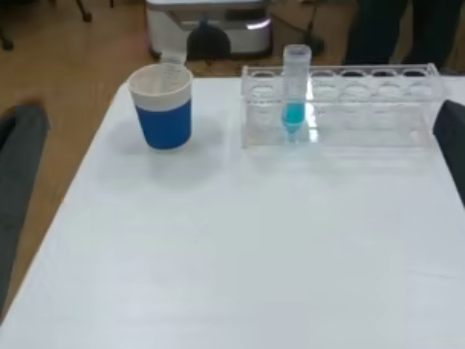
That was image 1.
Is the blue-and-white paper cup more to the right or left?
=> left
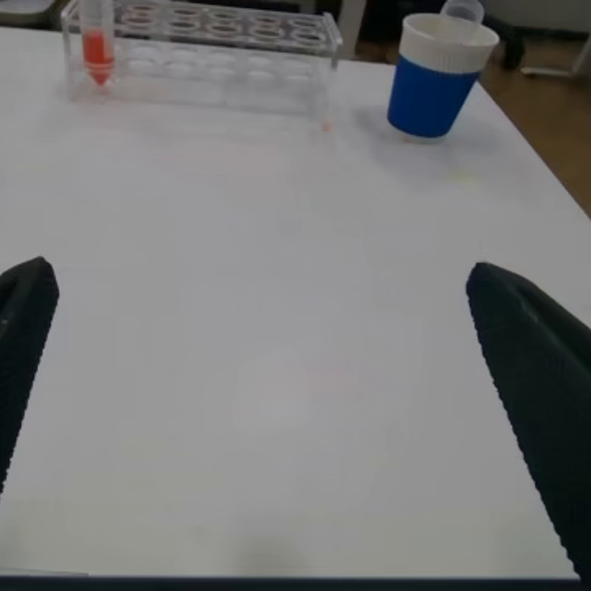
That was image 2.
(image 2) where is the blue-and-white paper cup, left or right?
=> right
